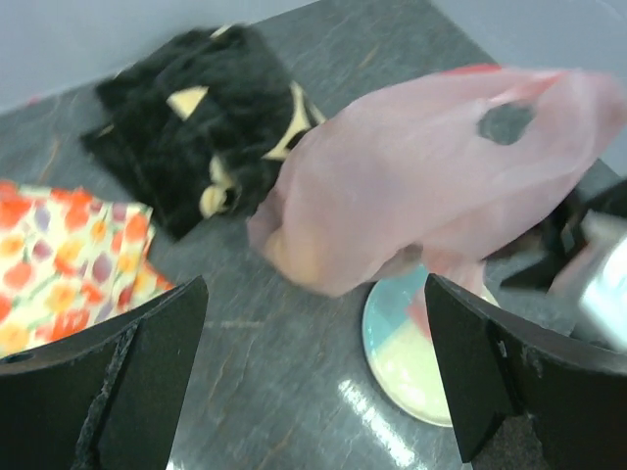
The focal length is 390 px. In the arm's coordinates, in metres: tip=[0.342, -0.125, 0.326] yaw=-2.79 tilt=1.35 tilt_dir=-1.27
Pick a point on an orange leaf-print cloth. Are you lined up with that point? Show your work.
Orange leaf-print cloth: at (74, 268)
Spot straight below the gripper: (261, 376)
Offset right in the image ≈ -0.206 m
Offset up in the image ≈ 0.101 m
Image right, in the arm's axes = (cos(yaw), sin(yaw)) = (cos(-2.79), sin(-2.79)) = (-0.939, -0.344)
Image up, in the arm's axes = (-sin(yaw), cos(yaw)) = (0.344, -0.939)
Move = offset right × image right + offset up × image up = -0.206 × (-0.939, -0.344) + 0.101 × (0.344, -0.939) = (0.228, -0.024) m
Target = tip + move = (0.342, -0.125) + (0.228, -0.024) = (0.570, -0.149) m
Distance to move = √(0.228² + (-0.024)²) = 0.229 m
Lined up (within 0.02 m)? 0.229 ≥ 0.02, so no
